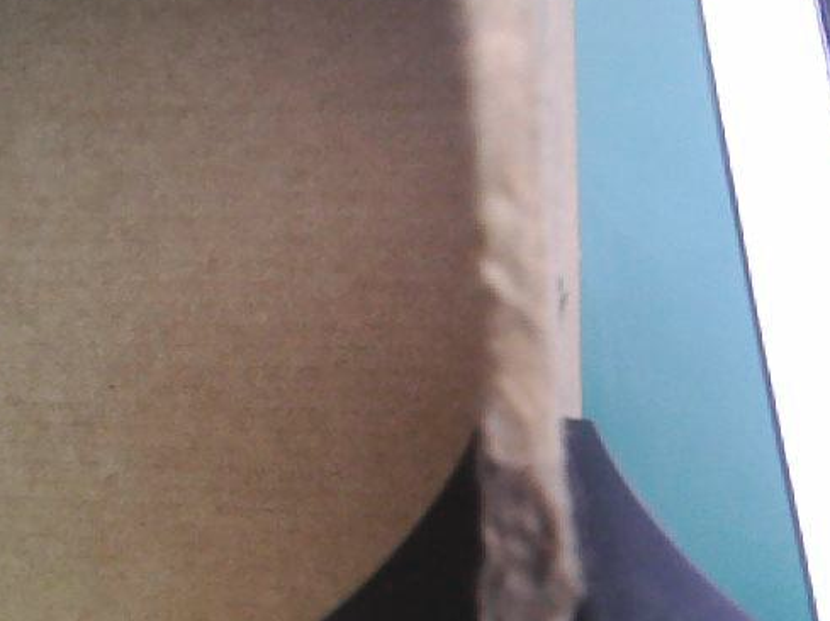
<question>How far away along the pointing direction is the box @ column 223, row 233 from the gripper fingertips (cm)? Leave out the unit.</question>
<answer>4.5</answer>
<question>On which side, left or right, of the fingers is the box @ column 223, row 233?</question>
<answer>left</answer>
